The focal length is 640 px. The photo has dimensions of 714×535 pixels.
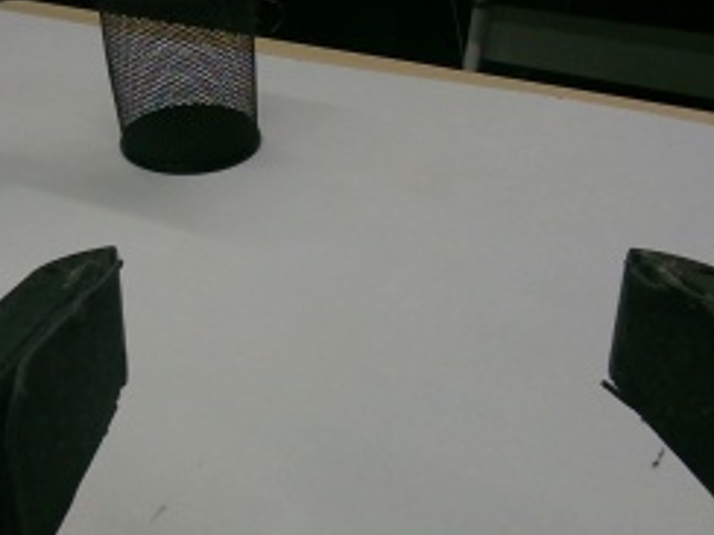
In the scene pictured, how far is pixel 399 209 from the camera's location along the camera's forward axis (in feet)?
1.078

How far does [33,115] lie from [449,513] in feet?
1.152

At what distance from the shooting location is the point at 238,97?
0.337 metres

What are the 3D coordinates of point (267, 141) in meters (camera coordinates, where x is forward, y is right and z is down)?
(0.380, -0.054, -0.076)

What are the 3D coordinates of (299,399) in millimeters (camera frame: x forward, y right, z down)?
(224, -20, 46)

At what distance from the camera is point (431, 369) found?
240 mm

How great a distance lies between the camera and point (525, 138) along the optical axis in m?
0.405

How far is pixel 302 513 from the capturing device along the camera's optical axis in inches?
7.45

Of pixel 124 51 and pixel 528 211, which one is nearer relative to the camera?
pixel 124 51

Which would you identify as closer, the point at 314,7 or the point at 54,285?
the point at 54,285

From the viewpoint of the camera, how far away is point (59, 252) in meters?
0.279

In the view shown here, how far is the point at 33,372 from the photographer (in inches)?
2.64

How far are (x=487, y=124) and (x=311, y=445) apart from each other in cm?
27.7

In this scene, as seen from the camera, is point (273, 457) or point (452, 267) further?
point (452, 267)

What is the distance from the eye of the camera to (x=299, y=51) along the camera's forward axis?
575mm

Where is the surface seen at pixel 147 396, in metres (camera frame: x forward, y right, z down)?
(0.219, -0.073, 0.045)

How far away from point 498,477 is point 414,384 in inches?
1.73

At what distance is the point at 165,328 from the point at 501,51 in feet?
5.385

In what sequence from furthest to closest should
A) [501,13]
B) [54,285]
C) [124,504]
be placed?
[501,13], [124,504], [54,285]

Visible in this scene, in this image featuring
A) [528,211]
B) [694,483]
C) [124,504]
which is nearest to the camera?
[124,504]

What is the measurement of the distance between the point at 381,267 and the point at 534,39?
5.101ft

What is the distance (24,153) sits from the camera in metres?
0.351

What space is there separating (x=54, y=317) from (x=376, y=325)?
189 mm
